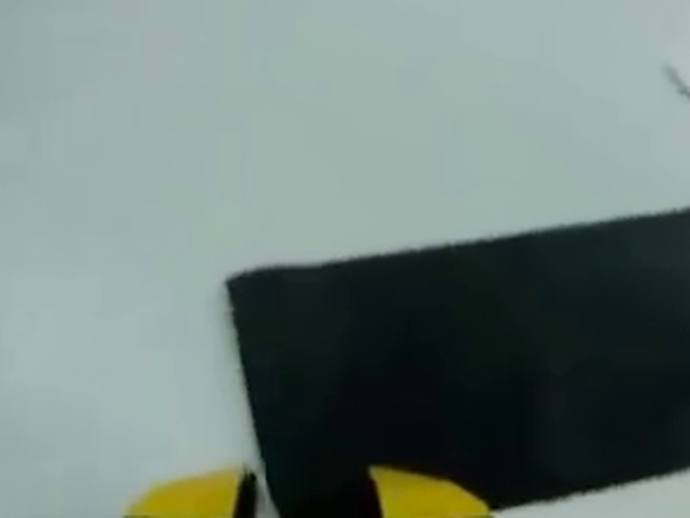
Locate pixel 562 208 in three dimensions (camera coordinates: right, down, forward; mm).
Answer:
(99, -23, 209)

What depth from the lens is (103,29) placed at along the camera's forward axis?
33.6cm

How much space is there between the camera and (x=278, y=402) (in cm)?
13.6

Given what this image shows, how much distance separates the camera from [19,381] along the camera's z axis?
0.434ft

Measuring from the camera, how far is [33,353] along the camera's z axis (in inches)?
5.52

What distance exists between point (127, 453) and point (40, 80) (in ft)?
0.90

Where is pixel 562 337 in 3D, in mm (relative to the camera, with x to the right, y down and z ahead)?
(73, 26, 153)

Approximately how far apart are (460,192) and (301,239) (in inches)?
2.92

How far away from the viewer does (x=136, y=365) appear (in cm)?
14.2

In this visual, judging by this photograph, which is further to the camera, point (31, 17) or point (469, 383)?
point (31, 17)

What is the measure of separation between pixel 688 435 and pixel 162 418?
6.69 inches

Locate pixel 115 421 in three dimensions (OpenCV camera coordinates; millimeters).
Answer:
(-67, 48, 128)

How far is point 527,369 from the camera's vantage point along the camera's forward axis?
0.15 m

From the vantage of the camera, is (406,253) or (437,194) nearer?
(406,253)

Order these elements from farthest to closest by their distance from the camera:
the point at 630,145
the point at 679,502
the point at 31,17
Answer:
1. the point at 31,17
2. the point at 630,145
3. the point at 679,502

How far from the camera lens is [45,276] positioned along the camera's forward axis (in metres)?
0.16

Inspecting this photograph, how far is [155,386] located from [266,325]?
1.58 inches

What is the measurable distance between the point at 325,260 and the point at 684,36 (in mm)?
584

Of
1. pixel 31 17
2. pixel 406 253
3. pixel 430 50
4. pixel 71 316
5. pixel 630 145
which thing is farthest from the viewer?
pixel 31 17

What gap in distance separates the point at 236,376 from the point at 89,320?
57 millimetres

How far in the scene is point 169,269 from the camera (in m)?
0.17

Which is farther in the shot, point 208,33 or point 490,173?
point 208,33

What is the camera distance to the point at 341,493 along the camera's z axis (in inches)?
4.66
